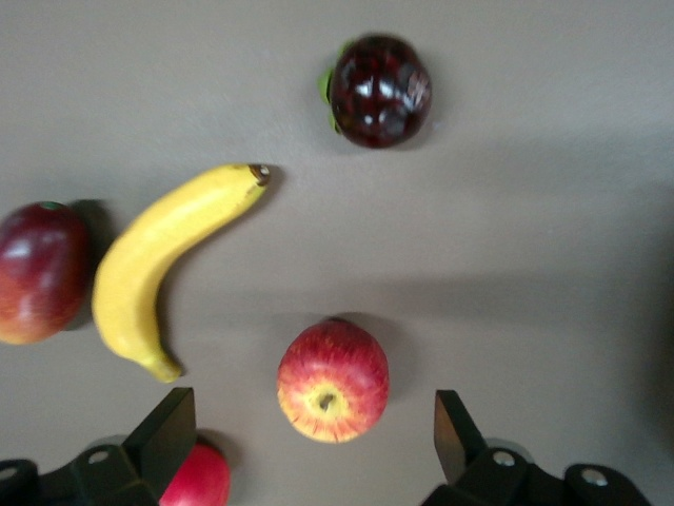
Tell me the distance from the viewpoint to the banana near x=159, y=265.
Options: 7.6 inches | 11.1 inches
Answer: 11.1 inches
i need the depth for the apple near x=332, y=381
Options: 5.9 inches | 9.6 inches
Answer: 9.6 inches
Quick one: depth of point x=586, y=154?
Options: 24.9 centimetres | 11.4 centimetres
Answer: 24.9 centimetres
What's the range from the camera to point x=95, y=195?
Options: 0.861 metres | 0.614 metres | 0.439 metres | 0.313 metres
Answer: 0.313 metres
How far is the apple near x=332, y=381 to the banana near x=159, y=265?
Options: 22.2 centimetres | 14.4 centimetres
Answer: 14.4 centimetres
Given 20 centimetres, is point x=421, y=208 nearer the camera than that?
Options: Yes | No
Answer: No
